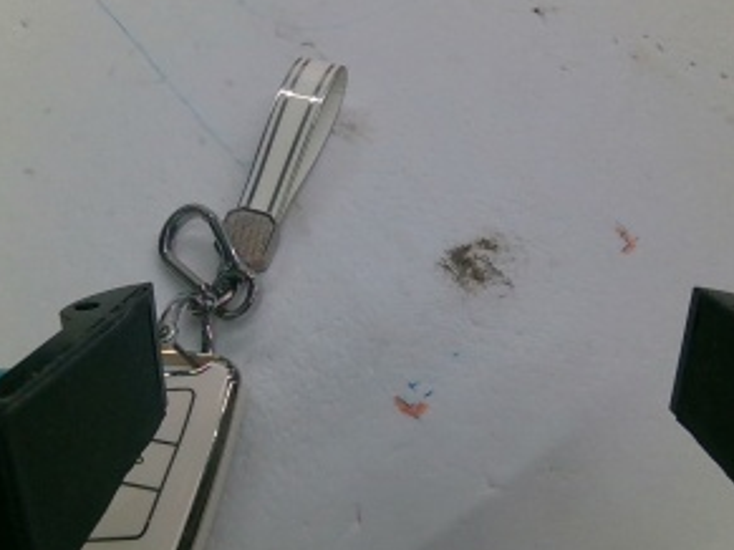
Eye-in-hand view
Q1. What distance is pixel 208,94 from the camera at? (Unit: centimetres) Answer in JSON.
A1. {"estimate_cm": 21.6}

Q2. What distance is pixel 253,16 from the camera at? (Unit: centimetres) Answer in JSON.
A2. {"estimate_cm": 24.7}

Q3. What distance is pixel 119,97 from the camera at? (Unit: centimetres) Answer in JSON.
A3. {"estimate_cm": 21.1}

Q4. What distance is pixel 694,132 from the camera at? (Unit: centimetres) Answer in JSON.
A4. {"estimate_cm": 22.3}

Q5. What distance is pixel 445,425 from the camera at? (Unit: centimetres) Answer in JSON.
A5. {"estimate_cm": 14.8}

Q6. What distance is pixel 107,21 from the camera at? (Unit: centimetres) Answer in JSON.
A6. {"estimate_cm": 23.8}

